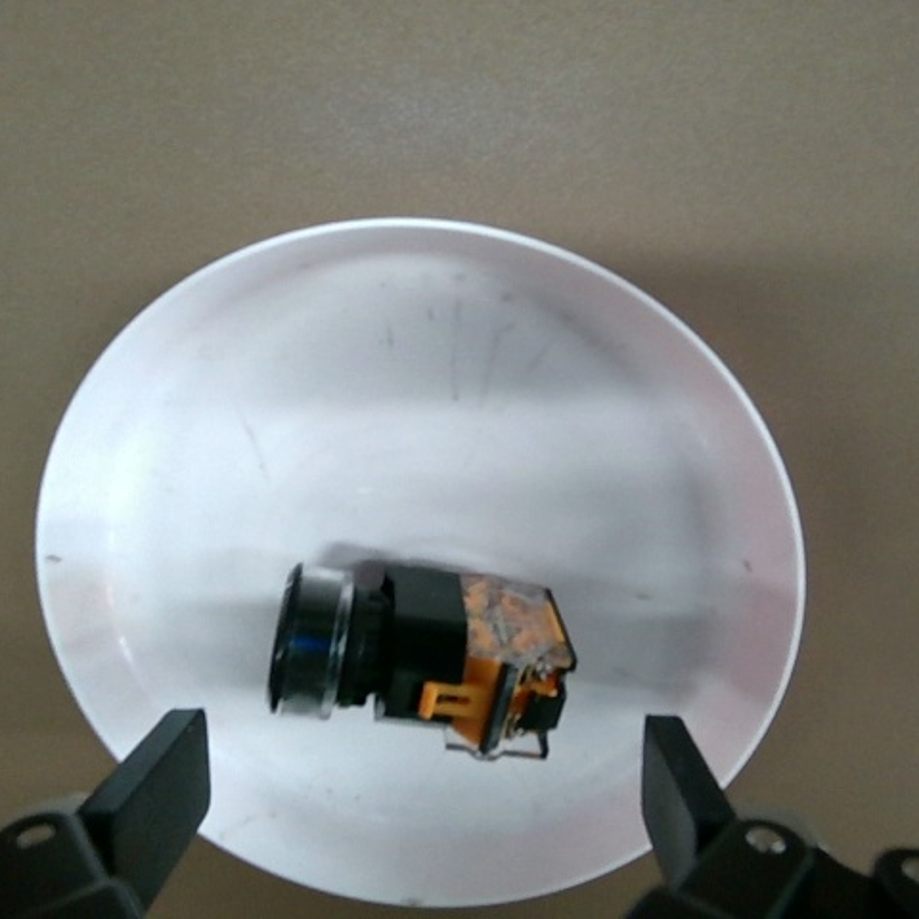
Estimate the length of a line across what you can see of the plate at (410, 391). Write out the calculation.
True span ≈ 18.3 cm
Edges: (37, 561), (801, 561)
Span in pixels = 801 - 37 = 764 px
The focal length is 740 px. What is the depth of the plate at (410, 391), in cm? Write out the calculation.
Depth = focal length · true span / span in pixels = 740 · 18.3 / 764 = 17.7 cm
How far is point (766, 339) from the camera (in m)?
0.174
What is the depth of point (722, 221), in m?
0.166
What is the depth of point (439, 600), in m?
0.176
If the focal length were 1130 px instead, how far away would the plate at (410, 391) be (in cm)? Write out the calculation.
Depth = focal length · true span / span in pixels = 1130 · 18.3 / 764 = 27.1 cm
